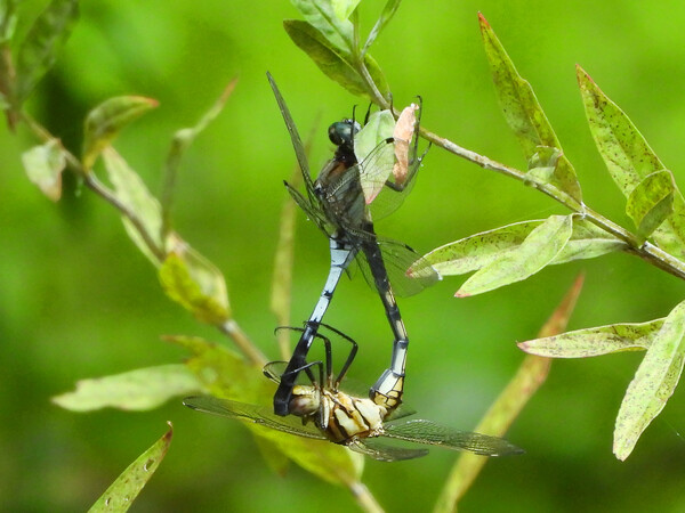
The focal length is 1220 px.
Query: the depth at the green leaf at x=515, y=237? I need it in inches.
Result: The camera is 10.4 inches from the green leaf at x=515, y=237.
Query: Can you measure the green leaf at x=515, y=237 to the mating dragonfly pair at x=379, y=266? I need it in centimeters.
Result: Approximately 4.0 centimeters.
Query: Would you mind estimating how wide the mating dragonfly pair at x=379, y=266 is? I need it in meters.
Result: About 0.079 meters across.
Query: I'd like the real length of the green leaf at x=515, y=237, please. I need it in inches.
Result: Around 1.7 inches, longest side.
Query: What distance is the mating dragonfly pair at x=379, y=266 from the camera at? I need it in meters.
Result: Somewhere near 0.291 meters.
